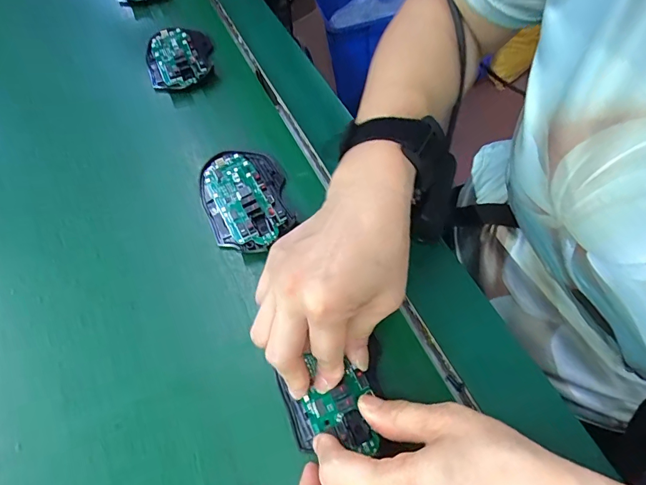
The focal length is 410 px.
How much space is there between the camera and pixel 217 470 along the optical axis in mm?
260

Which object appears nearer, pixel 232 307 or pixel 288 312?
pixel 288 312

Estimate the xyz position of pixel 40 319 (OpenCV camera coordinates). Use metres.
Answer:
(-0.224, 0.061, 0.322)

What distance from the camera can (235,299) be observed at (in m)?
0.32

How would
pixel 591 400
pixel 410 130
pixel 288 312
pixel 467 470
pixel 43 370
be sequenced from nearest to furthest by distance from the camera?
1. pixel 467 470
2. pixel 288 312
3. pixel 410 130
4. pixel 43 370
5. pixel 591 400

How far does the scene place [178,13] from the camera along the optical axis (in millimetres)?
612

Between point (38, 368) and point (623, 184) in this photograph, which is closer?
point (623, 184)

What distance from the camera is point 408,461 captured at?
19.8 centimetres

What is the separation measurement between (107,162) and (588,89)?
41.00 inches

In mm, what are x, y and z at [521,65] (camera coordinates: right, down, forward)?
(254, -226, 520)

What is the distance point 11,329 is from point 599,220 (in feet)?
1.35

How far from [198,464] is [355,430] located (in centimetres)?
10.3

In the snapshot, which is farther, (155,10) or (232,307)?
(155,10)

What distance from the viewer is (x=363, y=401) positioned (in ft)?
0.83

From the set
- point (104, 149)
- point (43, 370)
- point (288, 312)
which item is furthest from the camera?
point (104, 149)

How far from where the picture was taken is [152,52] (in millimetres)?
471

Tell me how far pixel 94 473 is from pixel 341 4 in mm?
1558

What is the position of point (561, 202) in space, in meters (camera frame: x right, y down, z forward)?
(0.134, -0.023, 0.229)

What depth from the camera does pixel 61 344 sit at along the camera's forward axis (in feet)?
1.01

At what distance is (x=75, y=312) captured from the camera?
324 mm

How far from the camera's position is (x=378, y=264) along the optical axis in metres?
0.23

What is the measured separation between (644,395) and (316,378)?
0.872 ft

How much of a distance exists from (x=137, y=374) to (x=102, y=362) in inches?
1.26
